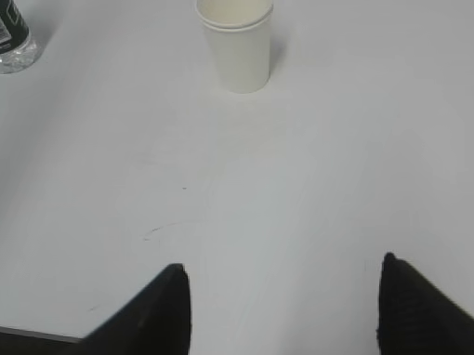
distance left right from fingers to the cup? Left by 41 mm.
Quick one: in the hand's frame, is the cup up or down from the tool line, and how far? Up by 46 mm.
I'd like the distance from the camera to the cup. 464 mm.
